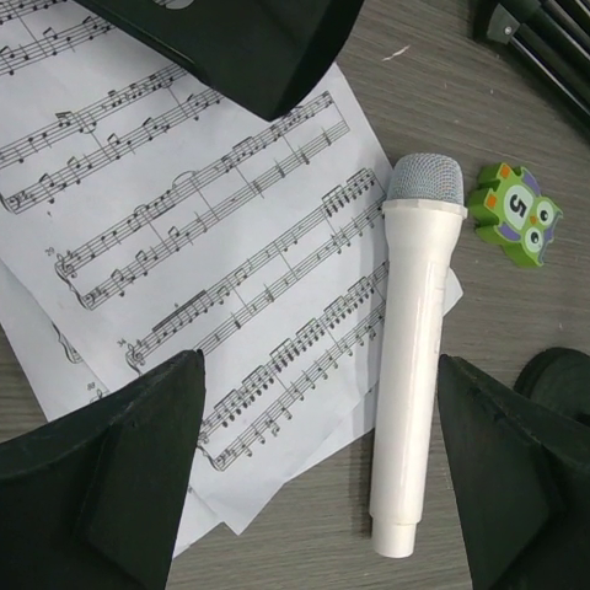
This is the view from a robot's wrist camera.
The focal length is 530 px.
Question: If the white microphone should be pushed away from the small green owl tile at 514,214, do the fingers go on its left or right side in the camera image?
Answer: Right

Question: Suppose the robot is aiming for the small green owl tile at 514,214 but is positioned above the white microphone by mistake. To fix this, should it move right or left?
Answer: Right

